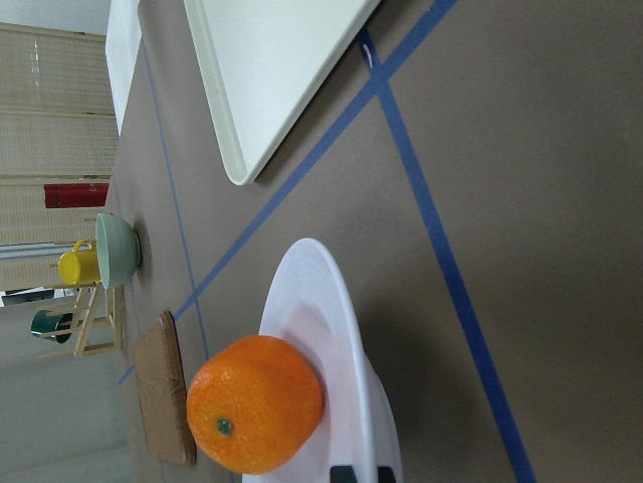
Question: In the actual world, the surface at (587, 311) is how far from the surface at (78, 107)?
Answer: approx. 2.29 meters

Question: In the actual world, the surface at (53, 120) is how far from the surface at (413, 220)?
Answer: approx. 2.15 meters

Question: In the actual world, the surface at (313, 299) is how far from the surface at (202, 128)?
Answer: approx. 0.34 meters

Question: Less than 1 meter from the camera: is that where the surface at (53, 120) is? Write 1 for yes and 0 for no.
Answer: 0

